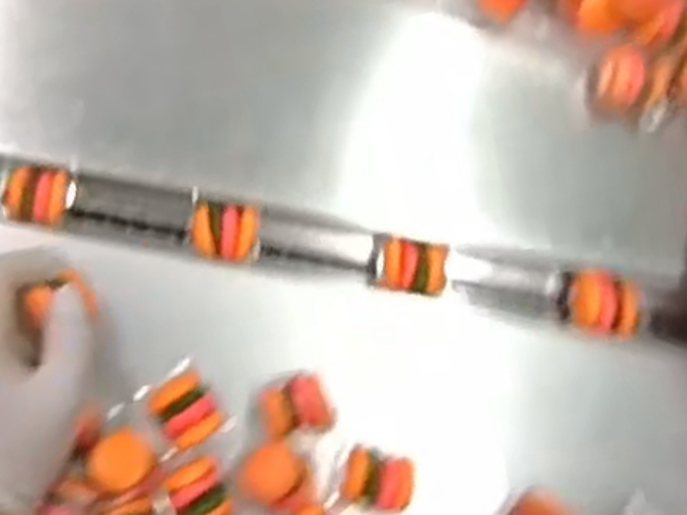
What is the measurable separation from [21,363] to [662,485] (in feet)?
1.064

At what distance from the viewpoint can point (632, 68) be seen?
2.016ft

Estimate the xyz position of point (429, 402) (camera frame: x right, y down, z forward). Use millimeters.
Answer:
(44, 78, 615)

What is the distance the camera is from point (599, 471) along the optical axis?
598mm

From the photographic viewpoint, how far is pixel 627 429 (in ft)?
1.963

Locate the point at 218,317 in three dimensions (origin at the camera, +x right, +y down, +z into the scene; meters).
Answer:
(-0.068, 0.032, 0.595)

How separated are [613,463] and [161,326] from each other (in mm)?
241

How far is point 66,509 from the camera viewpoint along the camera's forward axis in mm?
512

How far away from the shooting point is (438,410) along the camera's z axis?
614 millimetres

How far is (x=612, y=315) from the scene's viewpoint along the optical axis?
0.597 m

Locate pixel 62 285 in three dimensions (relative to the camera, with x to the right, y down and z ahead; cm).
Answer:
(-13.4, 1.4, 51.5)

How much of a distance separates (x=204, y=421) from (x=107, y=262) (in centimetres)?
9.6

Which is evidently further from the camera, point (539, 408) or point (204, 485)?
point (539, 408)

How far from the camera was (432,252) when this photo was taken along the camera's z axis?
59.0cm

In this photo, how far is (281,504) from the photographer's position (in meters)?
0.534

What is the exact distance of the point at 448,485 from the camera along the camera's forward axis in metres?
0.605

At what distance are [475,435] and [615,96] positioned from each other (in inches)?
7.84

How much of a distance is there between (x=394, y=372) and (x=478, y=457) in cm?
6.1

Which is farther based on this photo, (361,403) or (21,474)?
(361,403)

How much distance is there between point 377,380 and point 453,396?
1.60 inches
